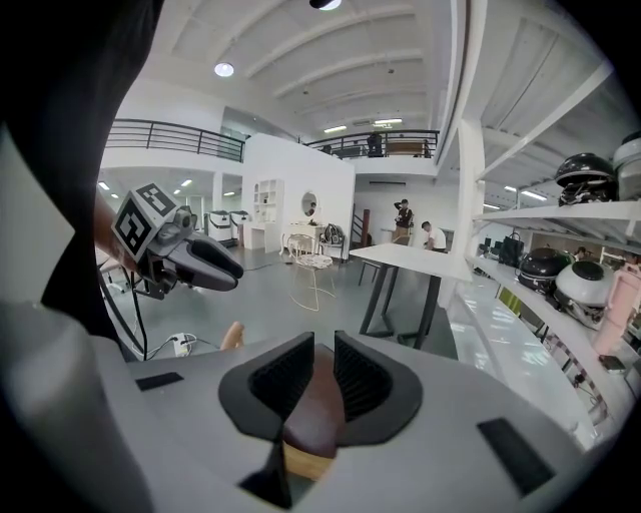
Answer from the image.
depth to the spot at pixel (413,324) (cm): 132
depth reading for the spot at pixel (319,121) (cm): 561
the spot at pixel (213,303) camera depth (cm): 143
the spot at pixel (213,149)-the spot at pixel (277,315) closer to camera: spot at pixel (277,315)
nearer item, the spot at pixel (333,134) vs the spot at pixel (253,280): spot at pixel (253,280)
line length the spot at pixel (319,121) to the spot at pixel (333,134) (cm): 87
